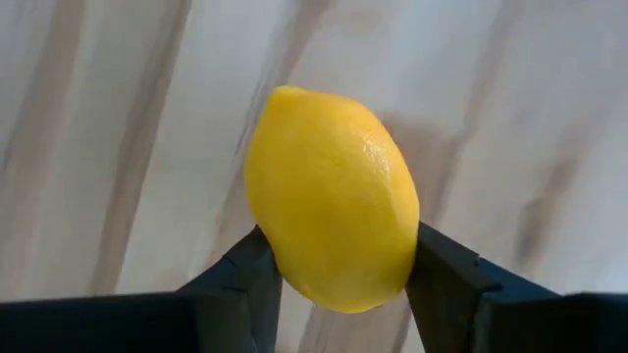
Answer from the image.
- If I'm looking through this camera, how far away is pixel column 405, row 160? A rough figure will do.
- Roughly 13 centimeters.
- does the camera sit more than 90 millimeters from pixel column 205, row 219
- Yes.
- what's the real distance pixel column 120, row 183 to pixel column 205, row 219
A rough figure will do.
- Roughly 4 centimeters.
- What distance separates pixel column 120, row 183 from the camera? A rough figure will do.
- Roughly 14 centimeters.
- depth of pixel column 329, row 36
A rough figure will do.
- Roughly 13 centimeters.
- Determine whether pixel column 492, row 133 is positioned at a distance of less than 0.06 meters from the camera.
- No.
